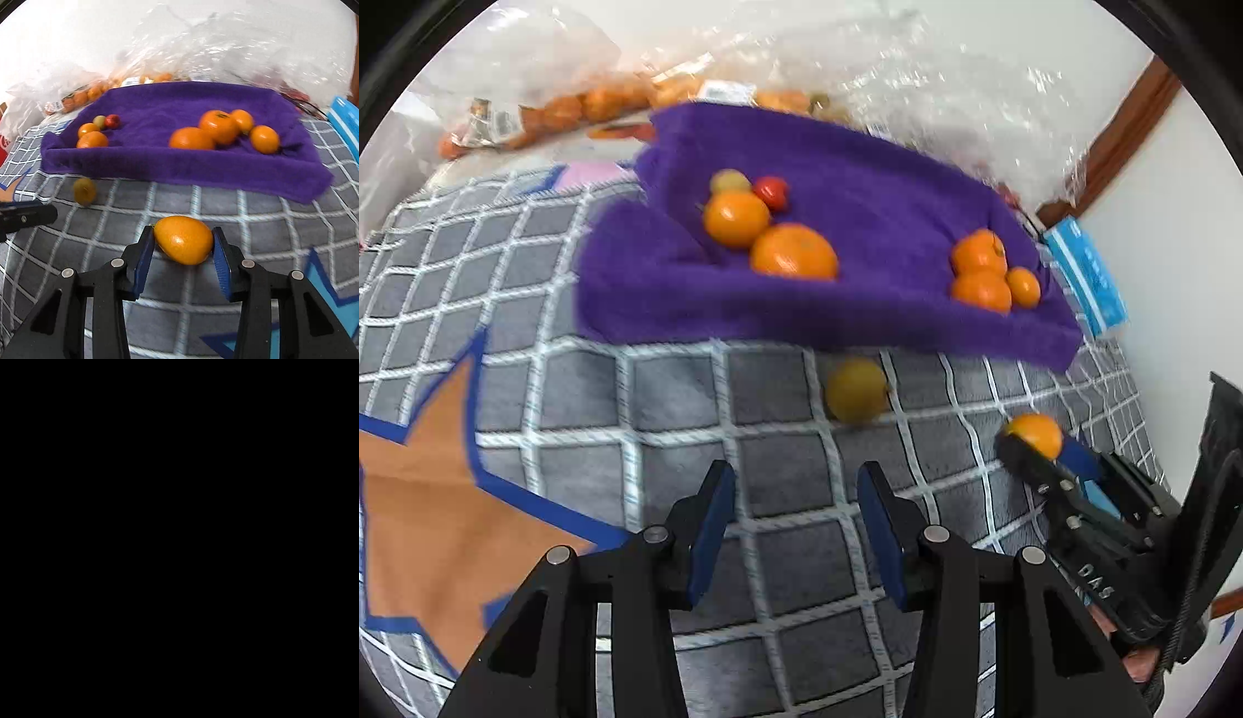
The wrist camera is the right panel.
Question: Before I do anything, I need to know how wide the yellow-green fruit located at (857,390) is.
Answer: 1.1 inches

